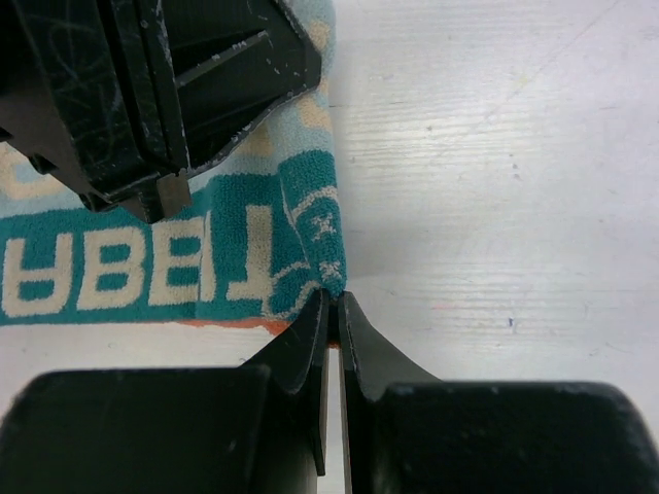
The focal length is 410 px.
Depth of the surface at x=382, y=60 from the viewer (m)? 0.194
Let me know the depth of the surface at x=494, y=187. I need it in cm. 19.6
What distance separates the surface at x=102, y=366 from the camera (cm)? 23.3
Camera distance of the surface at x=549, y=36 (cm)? 18.5
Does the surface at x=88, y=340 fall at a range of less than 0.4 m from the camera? Yes.
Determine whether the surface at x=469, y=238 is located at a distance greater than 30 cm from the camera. No.
